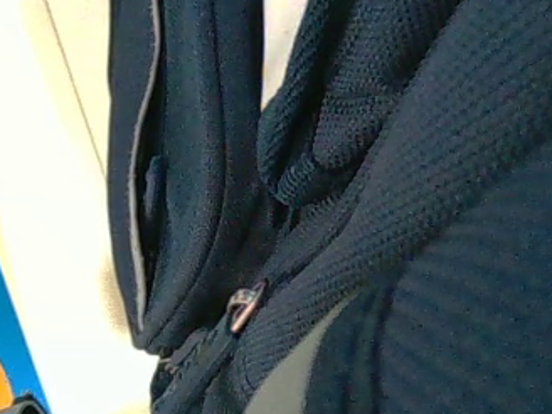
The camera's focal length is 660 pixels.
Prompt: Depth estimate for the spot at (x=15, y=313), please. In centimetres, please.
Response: 69.5 cm

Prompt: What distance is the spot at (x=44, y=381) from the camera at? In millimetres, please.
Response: 700 mm

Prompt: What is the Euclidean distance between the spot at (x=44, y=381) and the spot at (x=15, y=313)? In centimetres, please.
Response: 7.9 cm

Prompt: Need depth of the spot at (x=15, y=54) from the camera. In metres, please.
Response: 0.729 m

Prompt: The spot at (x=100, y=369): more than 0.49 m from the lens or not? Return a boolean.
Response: true

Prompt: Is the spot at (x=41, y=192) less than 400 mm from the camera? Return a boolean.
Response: false

